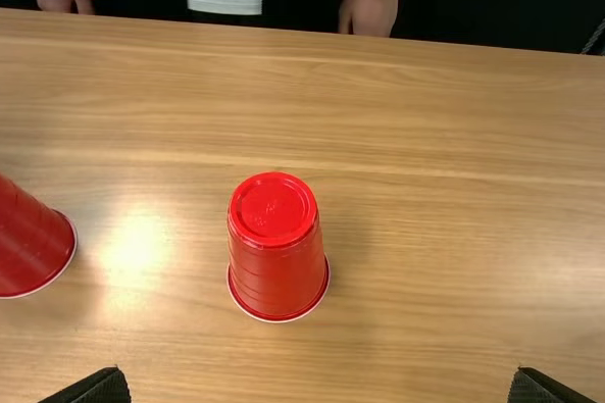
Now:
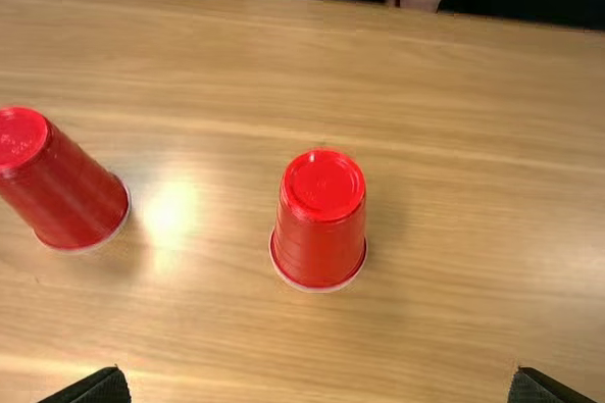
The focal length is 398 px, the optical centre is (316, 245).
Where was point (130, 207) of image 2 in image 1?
[76, 246]
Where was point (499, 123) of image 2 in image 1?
[456, 140]
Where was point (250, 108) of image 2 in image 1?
[203, 137]
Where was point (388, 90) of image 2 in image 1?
[343, 112]
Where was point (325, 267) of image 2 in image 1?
[284, 296]
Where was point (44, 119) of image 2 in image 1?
out of view
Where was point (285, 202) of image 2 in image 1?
[233, 230]
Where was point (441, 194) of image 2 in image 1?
[403, 213]
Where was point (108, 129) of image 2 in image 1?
[53, 164]
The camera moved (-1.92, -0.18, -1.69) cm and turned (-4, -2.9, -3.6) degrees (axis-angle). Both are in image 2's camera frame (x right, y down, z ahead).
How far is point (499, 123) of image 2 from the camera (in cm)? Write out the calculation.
In image 1: (456, 140)
Lens distortion: small
Without the rotation = (456, 140) rotated by (4, 2.9, 3.6) degrees = (490, 117)
Parallax in x = 490 - 499 = -9 px, too small to triangulate
Depth ≈ 47.0 cm
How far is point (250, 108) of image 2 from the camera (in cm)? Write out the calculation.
In image 1: (203, 137)
Lens distortion: small
Without the rotation = (203, 137) rotated by (4, 2.9, 3.6) degrees = (230, 102)
Parallax in x = 230 - 250 = -20 px
Pixels from centre = 230 - 316 = -86 px
Depth = (focal length · move right - pixels from centre · move ahead) / parallax = (398 · (-1.92) - (-86) · (-1.69)) / (-20) = (-764.16 - 145.34) / (-20) = -909.5 / (-20) = 45.5 cm
